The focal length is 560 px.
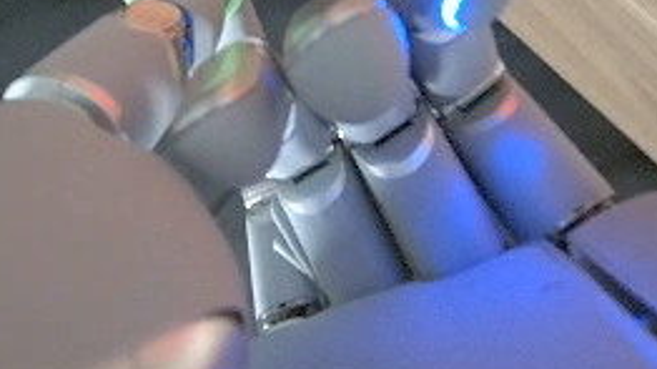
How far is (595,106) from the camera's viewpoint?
1.860 ft

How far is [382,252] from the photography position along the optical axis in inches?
4.06

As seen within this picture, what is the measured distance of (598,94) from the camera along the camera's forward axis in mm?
525

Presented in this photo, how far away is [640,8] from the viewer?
0.38 metres

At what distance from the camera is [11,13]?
562 mm

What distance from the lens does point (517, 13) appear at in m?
0.51

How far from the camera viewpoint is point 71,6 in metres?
0.56
